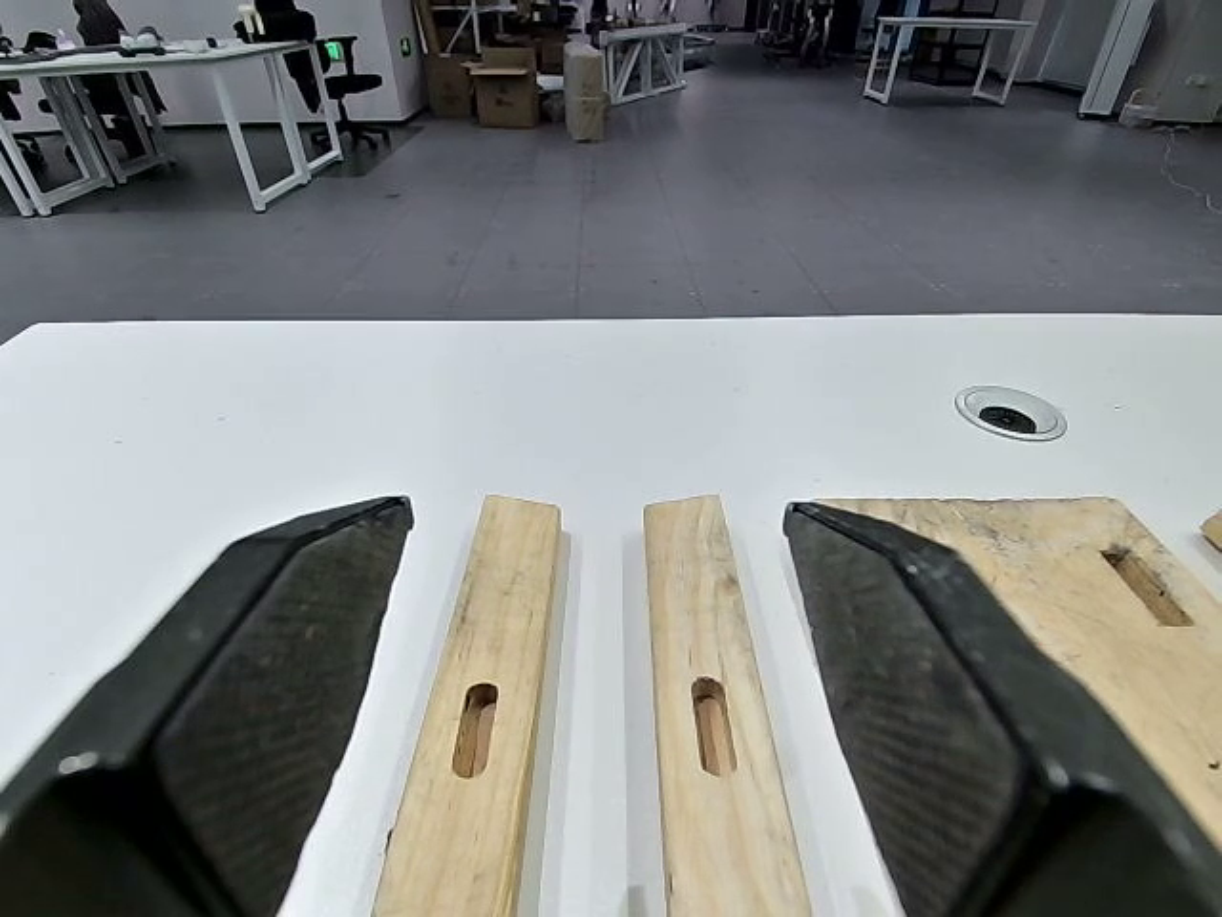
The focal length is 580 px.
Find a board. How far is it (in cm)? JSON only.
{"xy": [461, 830], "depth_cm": 15.7}
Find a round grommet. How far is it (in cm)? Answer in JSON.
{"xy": [1007, 411], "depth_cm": 35.2}
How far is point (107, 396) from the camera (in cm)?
36.3
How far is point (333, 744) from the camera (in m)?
0.072
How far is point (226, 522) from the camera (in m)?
0.281
